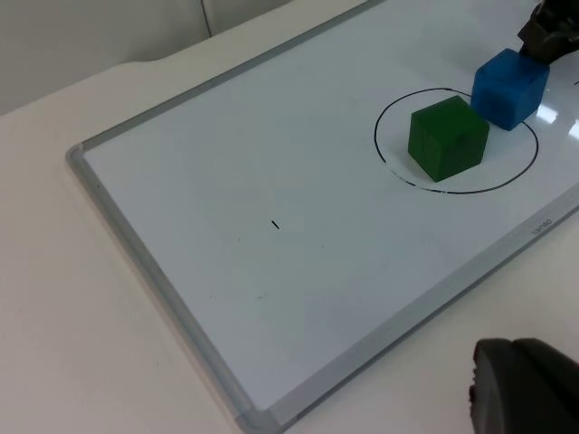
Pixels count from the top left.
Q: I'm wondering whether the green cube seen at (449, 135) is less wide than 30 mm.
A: no
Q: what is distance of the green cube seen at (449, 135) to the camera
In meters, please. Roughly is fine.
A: 0.48 m
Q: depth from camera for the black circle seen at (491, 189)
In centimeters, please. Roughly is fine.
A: 50 cm
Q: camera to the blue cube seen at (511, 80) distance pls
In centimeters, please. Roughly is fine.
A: 52 cm
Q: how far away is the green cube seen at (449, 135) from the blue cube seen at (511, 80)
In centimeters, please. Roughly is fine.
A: 9 cm
